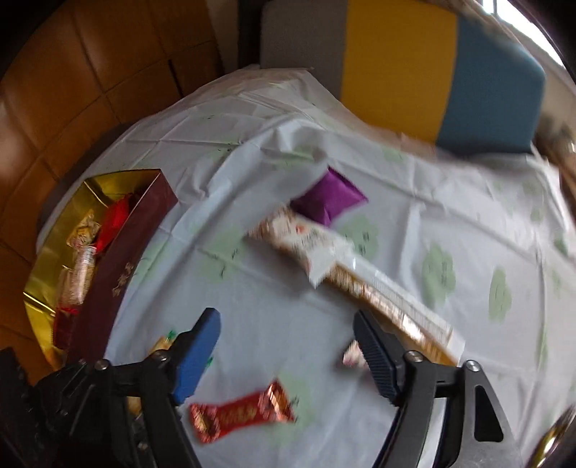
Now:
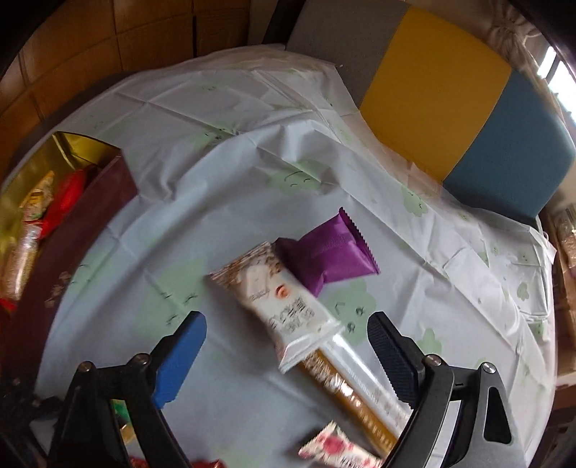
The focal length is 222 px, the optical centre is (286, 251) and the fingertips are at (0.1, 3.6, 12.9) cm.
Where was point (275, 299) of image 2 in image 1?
[296, 233]
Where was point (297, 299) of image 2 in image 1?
[312, 230]
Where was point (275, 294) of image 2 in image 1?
[295, 231]
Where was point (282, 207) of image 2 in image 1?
[288, 180]
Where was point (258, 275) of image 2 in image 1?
[281, 223]
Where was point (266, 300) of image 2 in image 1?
[290, 235]
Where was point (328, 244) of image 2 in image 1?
[323, 189]
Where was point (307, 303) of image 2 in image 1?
[320, 231]
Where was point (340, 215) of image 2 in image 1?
[329, 171]
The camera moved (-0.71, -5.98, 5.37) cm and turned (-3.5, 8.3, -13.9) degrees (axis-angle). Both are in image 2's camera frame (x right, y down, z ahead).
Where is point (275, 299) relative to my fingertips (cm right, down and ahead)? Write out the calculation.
In image 1: (296, 233)
Lens distortion: small
With the camera's turn undone = (296, 233) rotated by (3.5, -8.3, 13.9) degrees = (270, 218)
Disparity in y = 218 - 299 = -81 px
Pixels from centre = 218 - 251 = -33 px
Depth = (focal length * move down - pixels from centre * move ahead) / disparity = (222 * (-5.98) - (-33) * 5.37) / (-81) = (-1327.56 - (-177.21)) / (-81) = -1150.35 / (-81) = 14.2 cm
Right of the camera = (x - centre x) * depth / focal length = (275 - 286) * 14.2 / 222 = -0.7 cm
Down from the camera = (y - centre y) * depth / focal length = (299 - 251) * 14.2 / 222 = 3.1 cm
From the fingertips = (right, down, depth) - fingertips = (-0.7, 3.1, 14.2) - (0.1, 3.6, 12.9) = (-0.8, -0.5, 1.3) cm
Between the fingers? maybe
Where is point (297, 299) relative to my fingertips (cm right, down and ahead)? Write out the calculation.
In image 1: (312, 230)
Lens distortion: small
With the camera's turn undone = (312, 230) rotated by (3.5, -8.3, 13.9) degrees = (286, 220)
Disparity in y = 220 - 299 = -79 px
Pixels from centre = 220 - 251 = -31 px
Depth = (focal length * move down - pixels from centre * move ahead) / disparity = (222 * (-5.98) - (-31) * 5.37) / (-79) = (-1327.56 - (-166.47)) / (-79) = -1161.09 / (-79) = 14.7 cm
Right of the camera = (x - centre x) * depth / focal length = (297 - 286) * 14.7 / 222 = 0.7 cm
Down from the camera = (y - centre y) * depth / focal length = (299 - 251) * 14.7 / 222 = 3.2 cm
From the fingertips = (right, down, depth) - fingertips = (0.7, 3.2, 14.7) - (0.1, 3.6, 12.9) = (0.6, -0.4, 1.8) cm
Between the fingers? no
